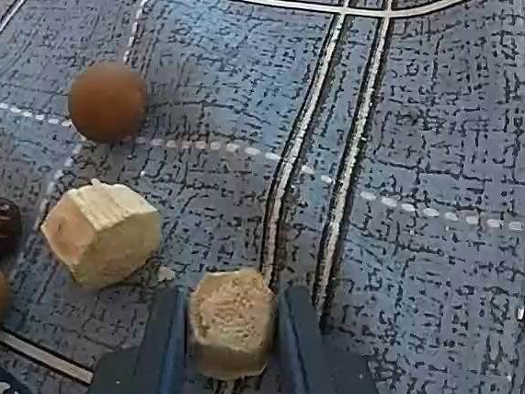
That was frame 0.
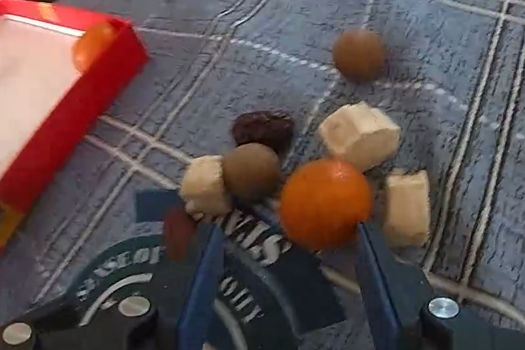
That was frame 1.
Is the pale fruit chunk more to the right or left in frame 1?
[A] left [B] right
[B] right
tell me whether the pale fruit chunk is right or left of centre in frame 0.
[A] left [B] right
[A] left
